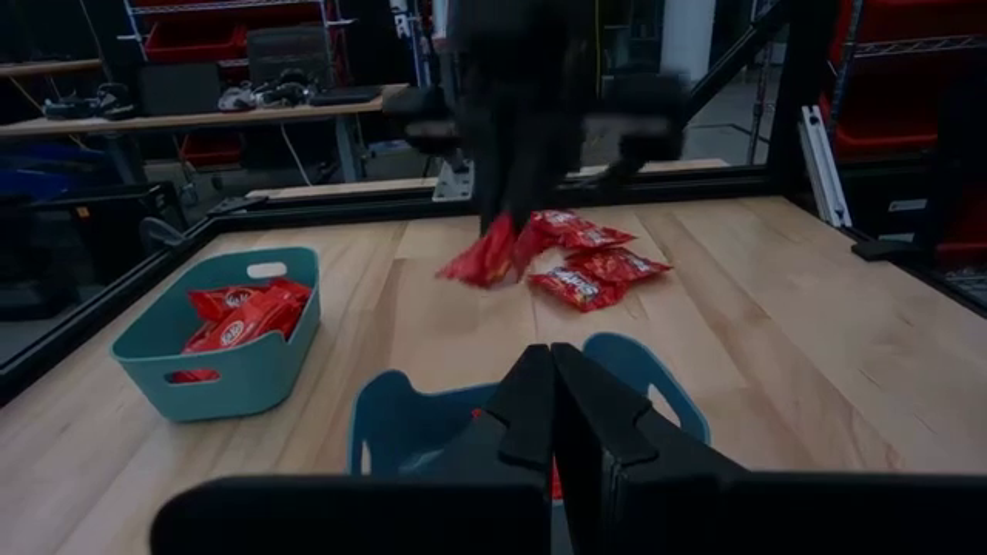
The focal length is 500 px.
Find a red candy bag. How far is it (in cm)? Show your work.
Location: (611, 264)
Edges: (568, 264), (663, 264)
Span in the image = 663 - 568 = 95 px
Physical span: about 9.0 cm
Distance from the camera = focal length * physical span / span in the image = 500 * 9.0 / 95 = 47.4 cm
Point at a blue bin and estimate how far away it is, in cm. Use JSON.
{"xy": [406, 423], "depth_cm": 27.4}
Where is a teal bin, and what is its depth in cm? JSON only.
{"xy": [258, 367], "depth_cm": 31.1}
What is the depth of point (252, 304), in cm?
35.7
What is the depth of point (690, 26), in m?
4.22
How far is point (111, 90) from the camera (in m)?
2.49
